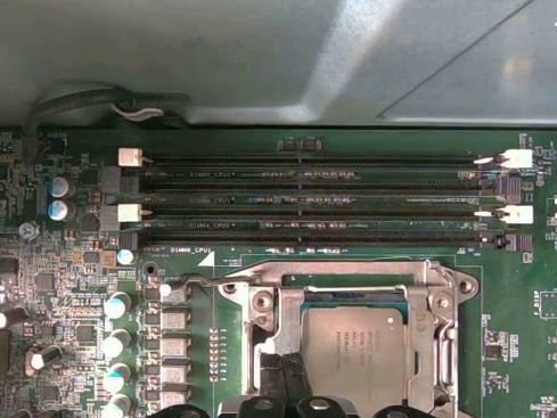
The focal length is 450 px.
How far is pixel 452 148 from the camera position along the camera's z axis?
0.18 meters

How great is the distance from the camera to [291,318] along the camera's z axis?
173 mm

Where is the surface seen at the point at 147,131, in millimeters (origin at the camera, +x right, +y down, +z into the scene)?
(-53, -31, 178)

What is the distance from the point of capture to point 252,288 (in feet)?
0.57

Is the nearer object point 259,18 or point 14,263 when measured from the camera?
point 259,18

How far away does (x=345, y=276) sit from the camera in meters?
0.18

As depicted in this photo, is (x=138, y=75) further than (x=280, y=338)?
No

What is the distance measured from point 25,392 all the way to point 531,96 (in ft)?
0.70

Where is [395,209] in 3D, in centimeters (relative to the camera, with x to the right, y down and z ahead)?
(4.6, 0.0, 18.1)

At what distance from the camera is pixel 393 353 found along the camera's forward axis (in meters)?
0.17

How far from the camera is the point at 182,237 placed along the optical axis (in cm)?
17.8

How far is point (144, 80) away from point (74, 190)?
6.9cm

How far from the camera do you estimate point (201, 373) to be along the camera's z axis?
180 millimetres

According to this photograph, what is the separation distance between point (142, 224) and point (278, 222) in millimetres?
53

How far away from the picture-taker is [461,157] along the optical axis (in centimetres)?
18.1

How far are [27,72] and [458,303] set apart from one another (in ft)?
0.56

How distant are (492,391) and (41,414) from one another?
18.0 centimetres

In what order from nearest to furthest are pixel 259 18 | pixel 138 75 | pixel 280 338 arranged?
pixel 259 18 → pixel 138 75 → pixel 280 338

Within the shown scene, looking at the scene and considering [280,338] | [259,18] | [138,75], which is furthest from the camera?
[280,338]

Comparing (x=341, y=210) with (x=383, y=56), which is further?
(x=341, y=210)

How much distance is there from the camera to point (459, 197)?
181 mm

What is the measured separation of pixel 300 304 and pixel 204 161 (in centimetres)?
6.7

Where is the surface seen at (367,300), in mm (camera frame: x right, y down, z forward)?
(34, 35, 177)
